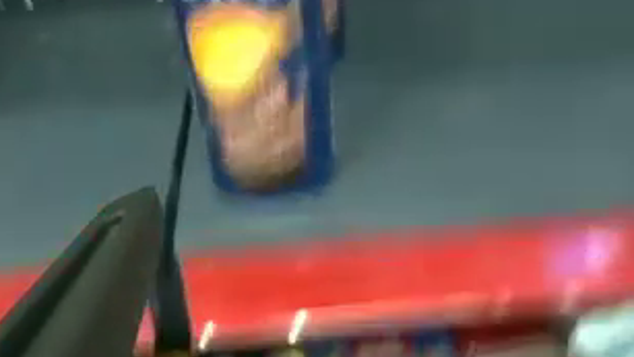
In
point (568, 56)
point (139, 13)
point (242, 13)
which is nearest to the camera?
point (242, 13)

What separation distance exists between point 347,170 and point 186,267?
100 millimetres

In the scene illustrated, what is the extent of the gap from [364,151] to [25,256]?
7.02 inches

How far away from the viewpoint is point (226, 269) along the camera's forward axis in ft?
1.044

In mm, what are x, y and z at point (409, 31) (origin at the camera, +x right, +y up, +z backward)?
(68, 105, -498)

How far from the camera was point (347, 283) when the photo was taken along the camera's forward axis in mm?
320

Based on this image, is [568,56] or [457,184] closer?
[457,184]

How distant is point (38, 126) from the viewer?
1.395ft

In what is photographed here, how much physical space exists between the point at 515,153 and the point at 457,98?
6.8 centimetres

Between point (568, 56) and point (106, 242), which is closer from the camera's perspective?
point (106, 242)

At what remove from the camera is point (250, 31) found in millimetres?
285

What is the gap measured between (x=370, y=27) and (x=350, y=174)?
180mm

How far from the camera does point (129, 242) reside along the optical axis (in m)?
0.112

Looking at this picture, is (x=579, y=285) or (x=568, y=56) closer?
(x=579, y=285)

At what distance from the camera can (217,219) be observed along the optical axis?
33.8 centimetres

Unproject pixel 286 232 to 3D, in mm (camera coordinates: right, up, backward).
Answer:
(-14, -27, -326)

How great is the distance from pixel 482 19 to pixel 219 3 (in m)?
0.283

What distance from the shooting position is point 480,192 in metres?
0.341

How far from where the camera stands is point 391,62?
0.459 m

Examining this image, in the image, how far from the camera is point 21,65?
49.1 cm

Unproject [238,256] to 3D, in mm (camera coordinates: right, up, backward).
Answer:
(-36, -38, -319)

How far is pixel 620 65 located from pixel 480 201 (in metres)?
0.182

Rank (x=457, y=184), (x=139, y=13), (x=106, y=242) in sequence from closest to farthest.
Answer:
1. (x=106, y=242)
2. (x=457, y=184)
3. (x=139, y=13)
